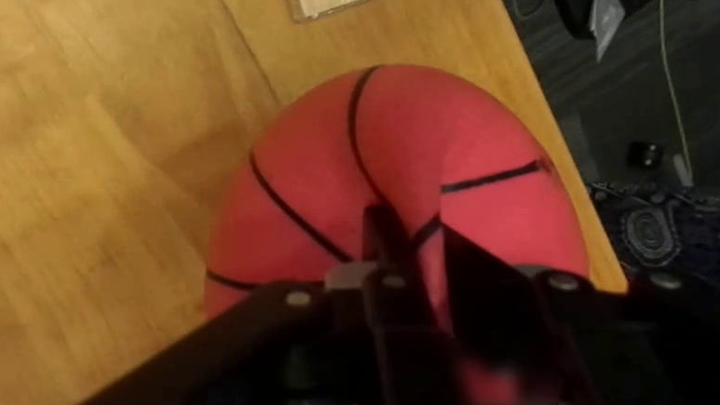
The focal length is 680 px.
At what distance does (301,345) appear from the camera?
11.9 centimetres

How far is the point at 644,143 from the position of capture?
64.44 inches

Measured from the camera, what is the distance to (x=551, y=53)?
1539mm

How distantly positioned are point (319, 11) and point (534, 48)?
1275 mm

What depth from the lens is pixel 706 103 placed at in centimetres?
178.2

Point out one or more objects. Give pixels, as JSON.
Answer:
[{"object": "basketball", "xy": [301, 161]}]

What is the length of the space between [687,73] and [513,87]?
153.1cm

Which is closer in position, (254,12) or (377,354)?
(377,354)

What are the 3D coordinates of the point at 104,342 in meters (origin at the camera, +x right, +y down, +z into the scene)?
(-0.123, 0.067, 0.322)

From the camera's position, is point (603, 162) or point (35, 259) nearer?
point (35, 259)

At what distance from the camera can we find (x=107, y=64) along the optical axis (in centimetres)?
30.2

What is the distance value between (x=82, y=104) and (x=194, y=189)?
0.07m

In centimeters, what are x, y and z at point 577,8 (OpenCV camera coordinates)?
(17.2, -15.5, 56.0)

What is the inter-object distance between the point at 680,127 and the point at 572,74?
1.198 ft

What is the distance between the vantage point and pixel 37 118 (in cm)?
29.2

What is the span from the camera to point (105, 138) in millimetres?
307

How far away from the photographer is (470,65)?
38.7 centimetres

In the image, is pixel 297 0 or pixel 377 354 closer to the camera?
pixel 377 354
